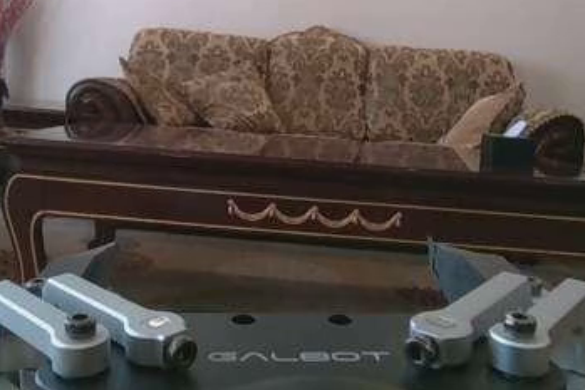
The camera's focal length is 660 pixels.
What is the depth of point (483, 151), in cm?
193.2
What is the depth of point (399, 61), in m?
3.446
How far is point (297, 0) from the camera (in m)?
3.765
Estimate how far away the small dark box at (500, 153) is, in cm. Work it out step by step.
Actual span ~ 14.8 cm
Edges: (480, 152), (535, 157)
Span in pixels = sqrt((535 - 480)**2 + (157 - 152)**2) = 55 px
Depth = focal length * actual span / span in pixels = 660 * 14.8 / 55 = 177.6 cm
